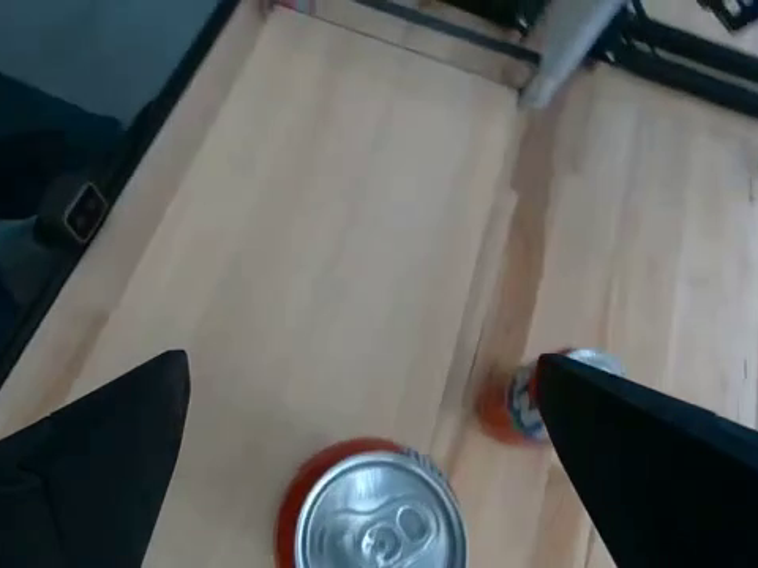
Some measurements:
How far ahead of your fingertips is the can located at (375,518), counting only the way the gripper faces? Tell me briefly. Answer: 2.8 cm more.
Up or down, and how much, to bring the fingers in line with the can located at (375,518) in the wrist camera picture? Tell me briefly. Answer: Shift 6.9 cm down to line up.
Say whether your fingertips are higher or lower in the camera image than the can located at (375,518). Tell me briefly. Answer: In the camera image, the fingertips appear higher than the can located at (375,518).
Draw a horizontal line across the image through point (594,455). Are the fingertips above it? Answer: Yes.
